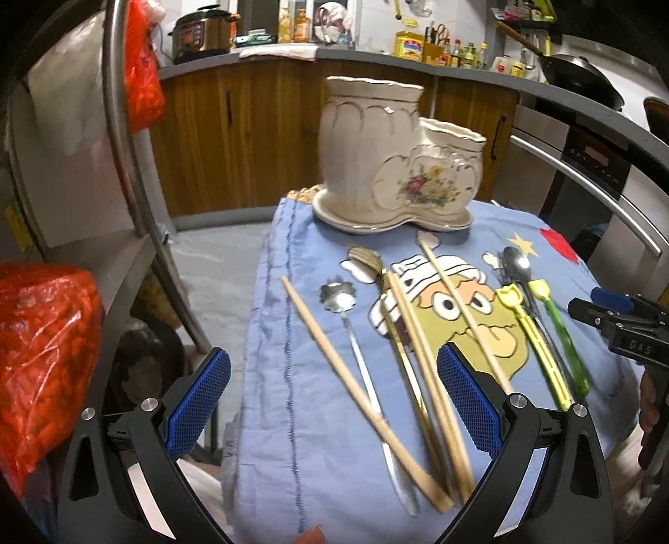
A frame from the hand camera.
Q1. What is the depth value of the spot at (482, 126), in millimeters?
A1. 637 millimeters

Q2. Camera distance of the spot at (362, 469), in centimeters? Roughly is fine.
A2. 11 centimeters

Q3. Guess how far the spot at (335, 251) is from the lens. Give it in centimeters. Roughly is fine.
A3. 24 centimeters

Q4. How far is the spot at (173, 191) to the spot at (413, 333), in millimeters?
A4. 1181 millimeters

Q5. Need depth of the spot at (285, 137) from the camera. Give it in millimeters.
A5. 907 millimeters

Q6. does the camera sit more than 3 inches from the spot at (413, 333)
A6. yes

